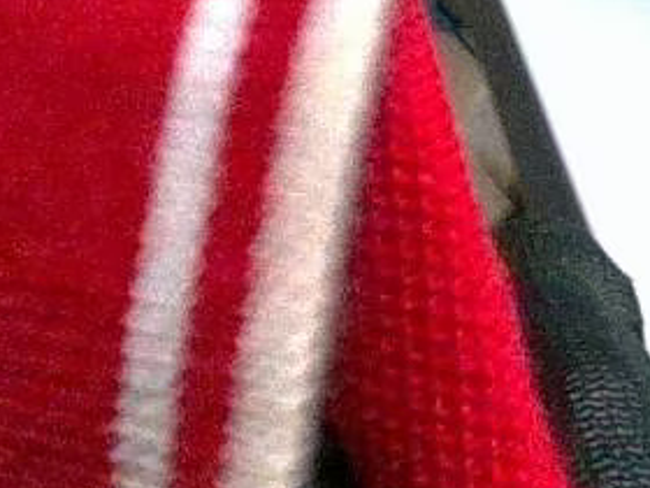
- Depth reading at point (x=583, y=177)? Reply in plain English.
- It's about 27.7 centimetres away.
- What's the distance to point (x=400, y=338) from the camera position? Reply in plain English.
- It's about 5.5 centimetres away.
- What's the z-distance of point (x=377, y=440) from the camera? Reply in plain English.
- Depth: 5.6 centimetres.
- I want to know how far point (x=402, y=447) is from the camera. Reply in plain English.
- The depth is 5.5 centimetres.
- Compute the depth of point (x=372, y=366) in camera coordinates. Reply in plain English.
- Looks like 5.5 centimetres.
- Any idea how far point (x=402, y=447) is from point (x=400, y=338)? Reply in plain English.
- It's about 0.6 centimetres.
